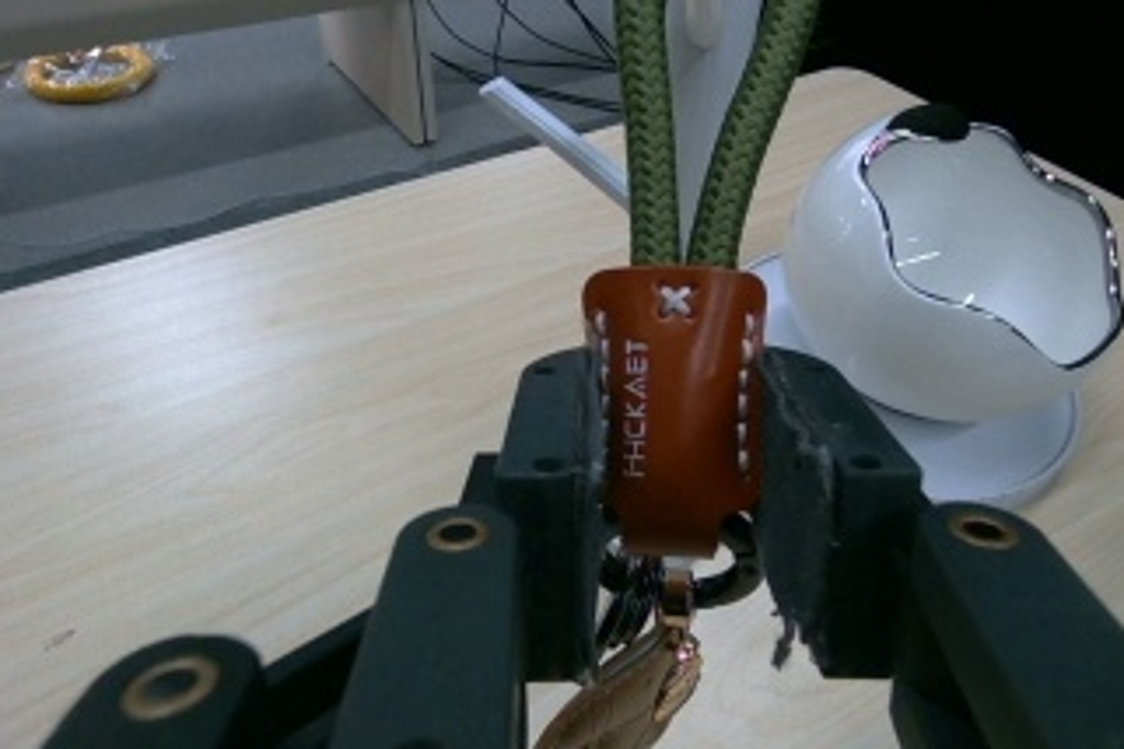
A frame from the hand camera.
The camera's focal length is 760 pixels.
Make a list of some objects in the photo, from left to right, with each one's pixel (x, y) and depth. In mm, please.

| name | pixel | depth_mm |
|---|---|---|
| yellow tape roll | [113, 71] | 1849 |
| white ceramic cup | [933, 260] | 351 |
| white saucer | [1006, 463] | 311 |

